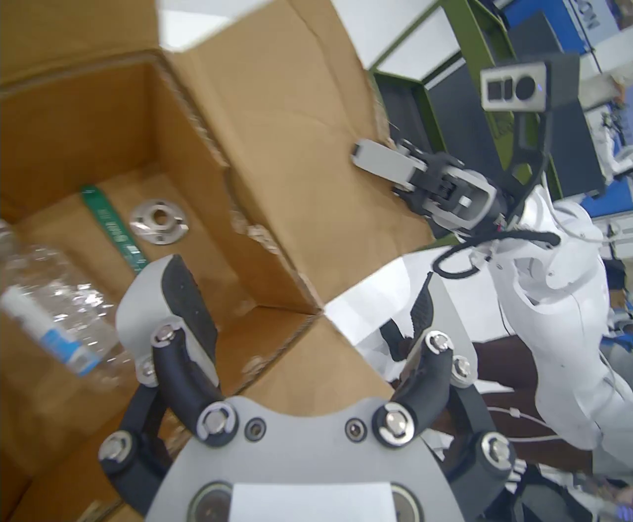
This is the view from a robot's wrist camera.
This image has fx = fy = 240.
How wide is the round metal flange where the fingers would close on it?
Just about 5.6 centimetres.

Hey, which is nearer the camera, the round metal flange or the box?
The closer one is the box.

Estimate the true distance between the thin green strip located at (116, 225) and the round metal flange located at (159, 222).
4.4 centimetres or so.

